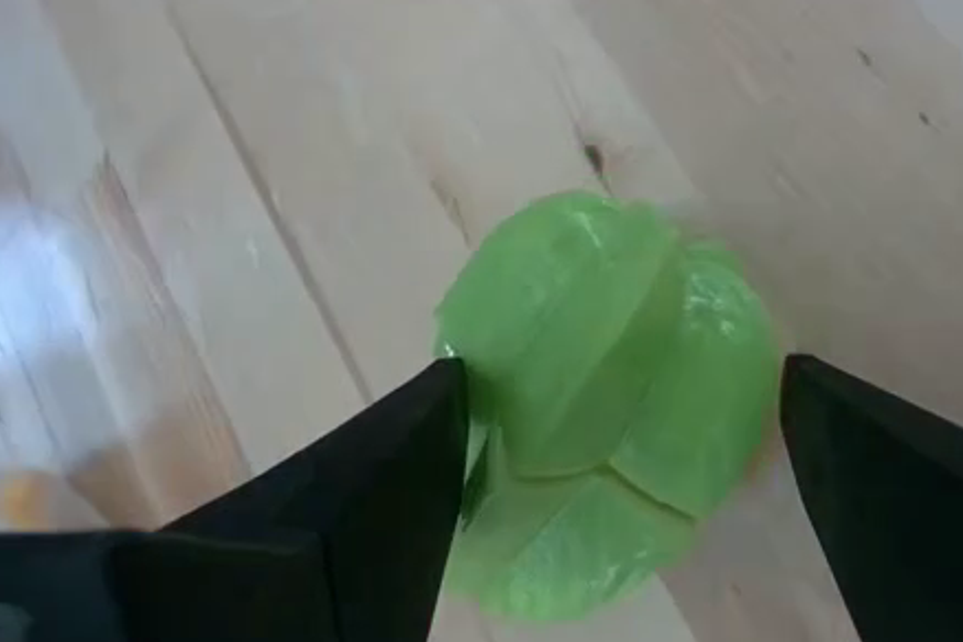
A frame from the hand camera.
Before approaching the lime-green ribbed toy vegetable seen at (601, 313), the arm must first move 3 millimetres left and 12 millimetres up.
